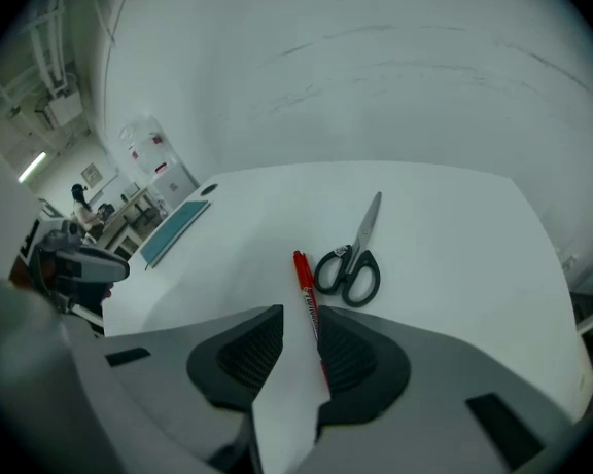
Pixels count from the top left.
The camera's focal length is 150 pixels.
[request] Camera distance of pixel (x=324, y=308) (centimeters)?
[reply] Approximately 10.2 cm
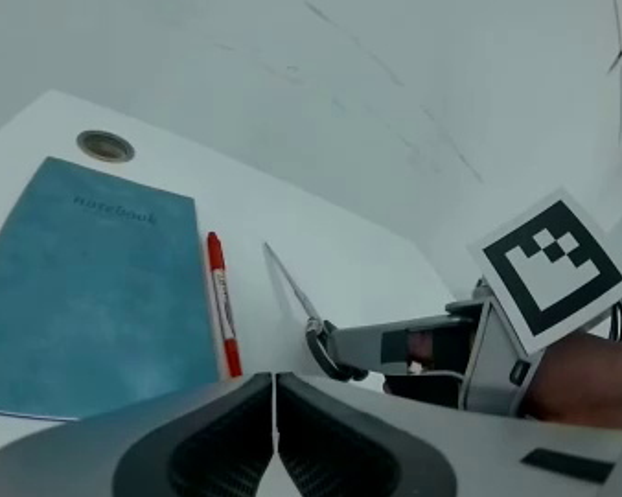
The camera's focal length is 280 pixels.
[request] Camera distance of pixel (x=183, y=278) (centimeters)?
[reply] Approximately 19.3 cm
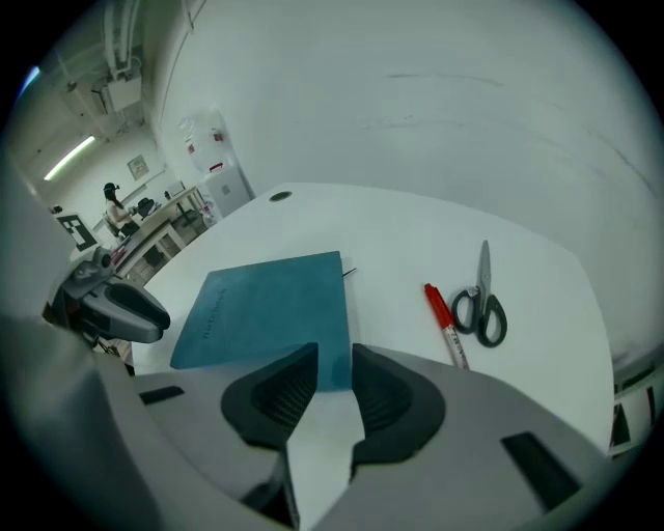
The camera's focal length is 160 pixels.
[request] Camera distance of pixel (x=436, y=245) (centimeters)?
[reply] Approximately 20.7 cm
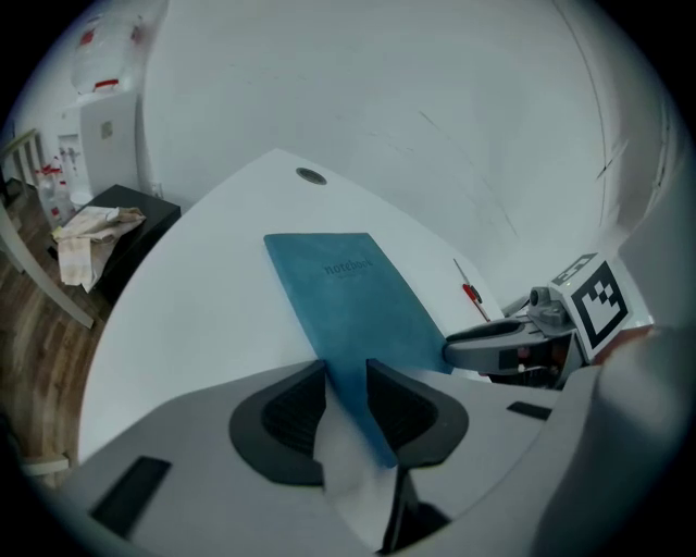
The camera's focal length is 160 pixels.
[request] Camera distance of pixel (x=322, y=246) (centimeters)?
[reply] Approximately 16.7 cm
